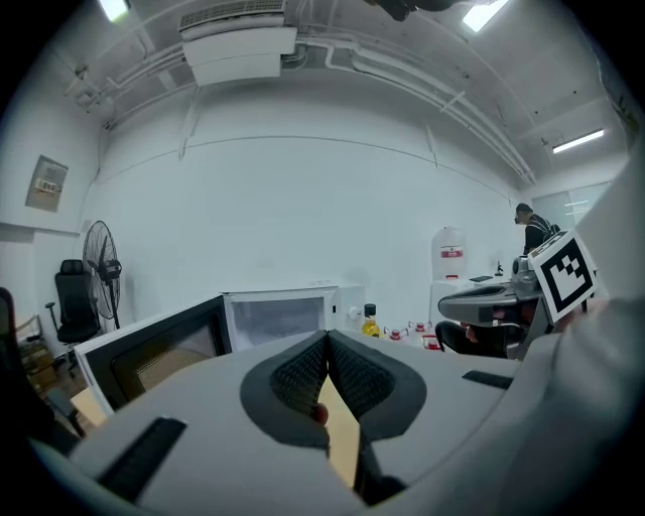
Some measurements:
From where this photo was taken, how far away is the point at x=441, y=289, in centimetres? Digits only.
113.6
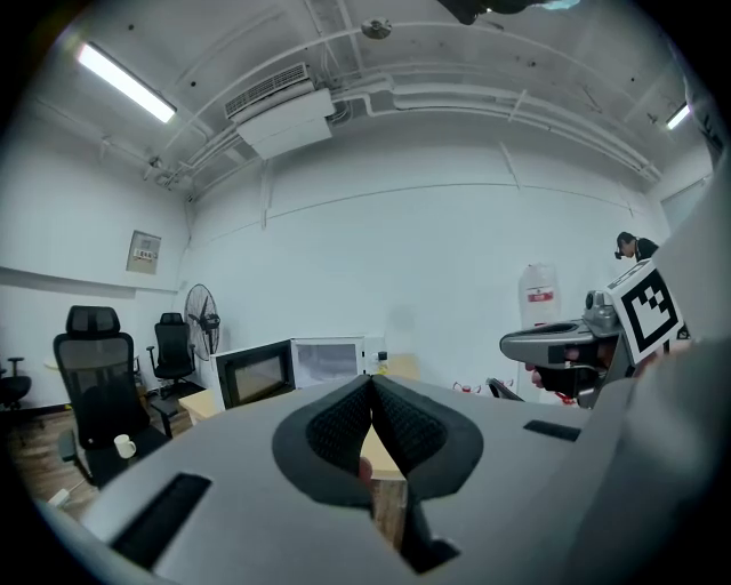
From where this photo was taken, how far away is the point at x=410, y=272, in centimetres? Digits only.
130.2
